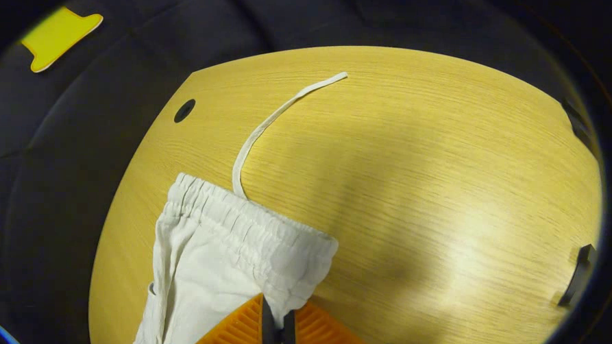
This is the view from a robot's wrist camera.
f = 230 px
**Question:** Based on this photo, what's the distance between the table at column 451, row 177 and the gathered elastic waist at column 247, row 220? Use a full sentence.
**Answer:** The straight-line distance between the table at column 451, row 177 and the gathered elastic waist at column 247, row 220 is 14.9 centimeters.

**Question:** Report the depth value at the trousers at column 205, row 273. Use a full sentence.
**Answer:** From the lens, the trousers at column 205, row 273 are about 14.7 centimeters away.

**Question:** Measure the trousers at column 205, row 273 to the white drawstring at column 266, row 123, straight line. Use a full sentence.
**Answer:** The distance from the trousers at column 205, row 273 to the white drawstring at column 266, row 123 is 16.8 centimeters.

**Question:** whats closer to the camera the gathered elastic waist at column 247, row 220 or the white drawstring at column 266, row 123
Use a full sentence.
**Answer:** Comparing the gathered elastic waist at column 247, row 220 and the white drawstring at column 266, row 123, the smaller distance from the camera belongs to the gathered elastic waist.

**Question:** Which is closest to the camera between the point at column 107, row 151 and the point at column 320, row 107? Use a full sentence.
**Answer:** Weighing the point at column 107, row 151 against the point at column 320, row 107 for camera distance, the nearer is the point at column 320, row 107.

